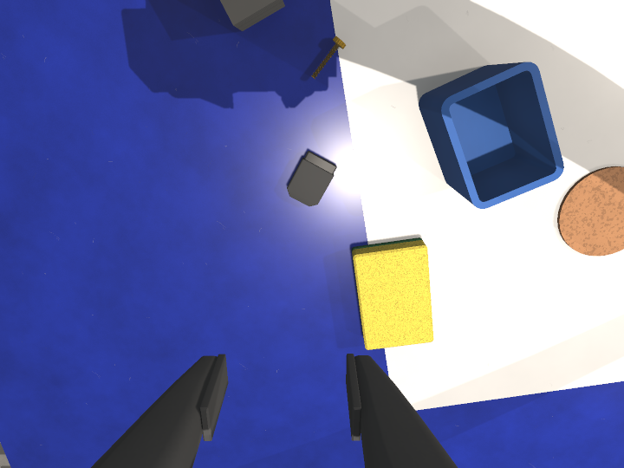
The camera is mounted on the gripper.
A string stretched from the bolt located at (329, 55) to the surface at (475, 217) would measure 21.2 cm.
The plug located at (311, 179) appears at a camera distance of 40.3 cm.
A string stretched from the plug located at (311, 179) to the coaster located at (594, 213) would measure 28.2 cm.
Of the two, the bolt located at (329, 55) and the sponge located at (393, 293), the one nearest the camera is the bolt.
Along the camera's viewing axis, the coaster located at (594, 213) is 41.8 cm out.
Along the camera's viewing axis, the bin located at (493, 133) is 39.3 cm out.
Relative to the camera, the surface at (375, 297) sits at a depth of 43.0 cm.
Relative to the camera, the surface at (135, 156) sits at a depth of 40.8 cm.
